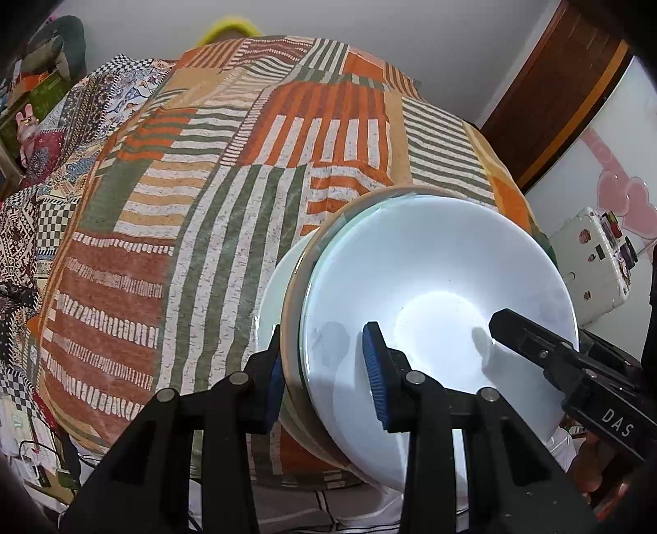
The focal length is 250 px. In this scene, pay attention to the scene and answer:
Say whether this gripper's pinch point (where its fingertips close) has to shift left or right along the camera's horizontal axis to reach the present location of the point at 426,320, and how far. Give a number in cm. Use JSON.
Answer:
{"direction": "right", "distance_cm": 5.7}

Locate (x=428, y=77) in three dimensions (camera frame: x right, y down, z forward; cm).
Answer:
(72.2, -137.3, 135.4)

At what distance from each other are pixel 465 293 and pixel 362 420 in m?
0.099

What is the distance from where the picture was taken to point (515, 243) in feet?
0.388

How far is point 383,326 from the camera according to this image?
0.130m

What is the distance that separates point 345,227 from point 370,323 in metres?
0.045

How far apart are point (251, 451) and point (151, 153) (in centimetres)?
31.7

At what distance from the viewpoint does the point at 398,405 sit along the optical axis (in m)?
0.066

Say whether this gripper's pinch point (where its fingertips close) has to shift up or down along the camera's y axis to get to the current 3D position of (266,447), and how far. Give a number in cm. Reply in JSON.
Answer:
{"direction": "down", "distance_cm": 8.4}

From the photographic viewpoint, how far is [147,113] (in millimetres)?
336

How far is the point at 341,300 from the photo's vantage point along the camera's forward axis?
109 millimetres

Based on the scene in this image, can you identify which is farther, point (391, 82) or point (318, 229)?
point (391, 82)

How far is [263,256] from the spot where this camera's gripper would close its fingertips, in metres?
0.095

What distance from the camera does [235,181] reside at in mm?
222

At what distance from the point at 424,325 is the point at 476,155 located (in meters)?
0.332

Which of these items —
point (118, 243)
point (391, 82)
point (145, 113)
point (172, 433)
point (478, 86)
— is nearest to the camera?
point (172, 433)

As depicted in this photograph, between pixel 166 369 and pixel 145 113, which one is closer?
pixel 166 369

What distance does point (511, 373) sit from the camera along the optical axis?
4.52 inches

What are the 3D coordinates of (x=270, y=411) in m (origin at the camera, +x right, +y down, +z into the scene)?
(-0.019, 0.046, 0.069)

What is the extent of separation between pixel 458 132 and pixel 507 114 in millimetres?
1972

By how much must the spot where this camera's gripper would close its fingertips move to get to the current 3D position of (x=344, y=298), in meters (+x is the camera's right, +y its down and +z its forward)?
(0.007, -0.020, -0.020)

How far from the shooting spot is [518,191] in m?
0.325

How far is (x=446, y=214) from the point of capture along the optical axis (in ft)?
0.406

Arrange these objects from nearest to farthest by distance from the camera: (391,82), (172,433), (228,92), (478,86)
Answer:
(172,433)
(228,92)
(391,82)
(478,86)

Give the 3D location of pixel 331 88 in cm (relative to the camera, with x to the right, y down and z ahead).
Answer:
(0.4, -27.8, 32.5)

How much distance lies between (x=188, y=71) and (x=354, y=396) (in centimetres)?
70.3

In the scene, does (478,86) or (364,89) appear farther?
(478,86)
